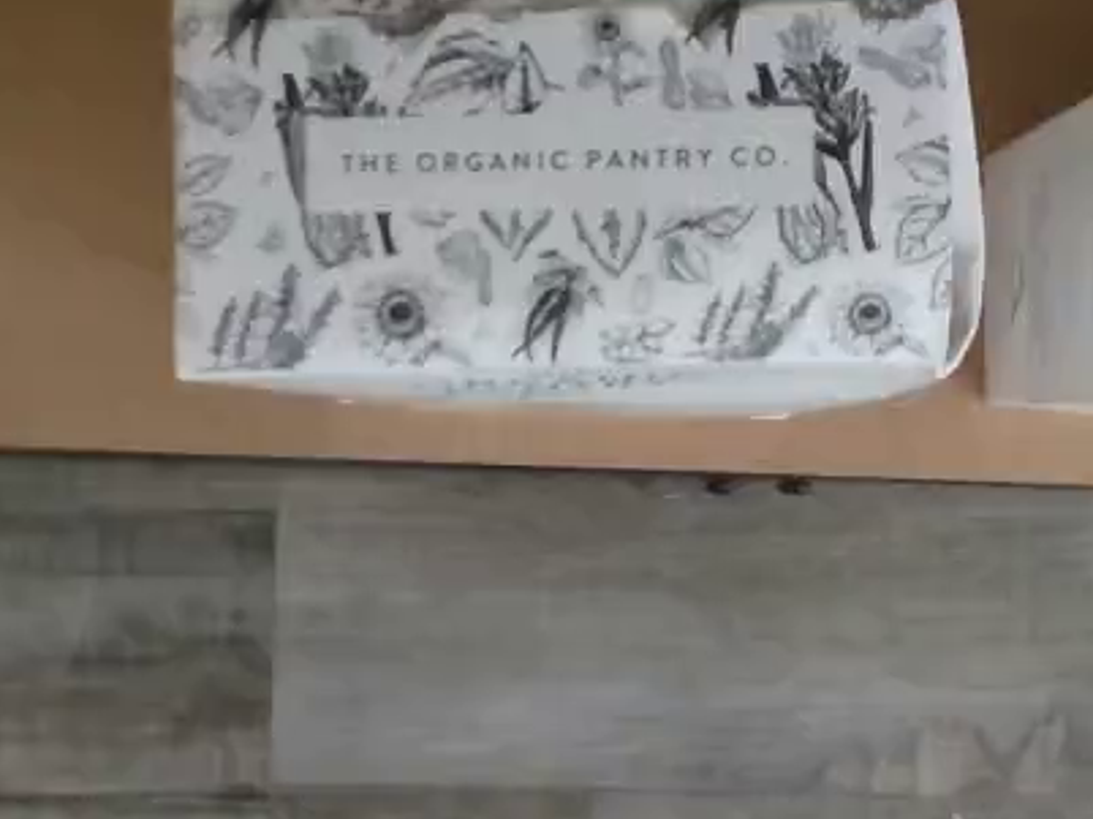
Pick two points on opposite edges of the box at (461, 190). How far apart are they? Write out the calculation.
True size ≈ 12.2 cm
Endpoints: (174, 185), (979, 201)
Size in pixels = √((979 − 174)² + (201 − 185)²) = 805 px
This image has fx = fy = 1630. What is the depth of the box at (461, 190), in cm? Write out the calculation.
Distance = focal length × true size / size in pixels = 1630 × 12.2 / 805 = 24.7 cm
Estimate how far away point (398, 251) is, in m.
0.25
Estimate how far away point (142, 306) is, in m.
0.44
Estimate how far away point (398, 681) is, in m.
0.50
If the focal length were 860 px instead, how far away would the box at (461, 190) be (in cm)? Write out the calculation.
Distance = focal length × true size / size in pixels = 860 × 12.2 / 805 = 13.0 cm
